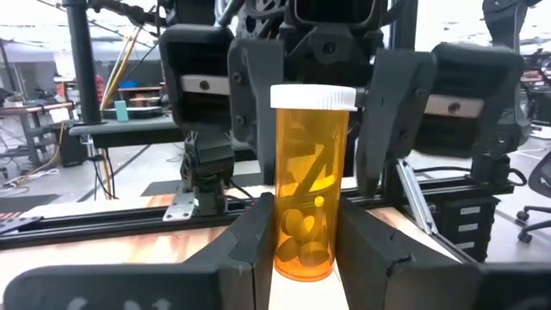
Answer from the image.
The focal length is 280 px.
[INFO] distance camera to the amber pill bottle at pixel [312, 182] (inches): 3.4
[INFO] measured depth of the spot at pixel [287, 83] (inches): 6.2
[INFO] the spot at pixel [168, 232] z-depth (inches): 19.6
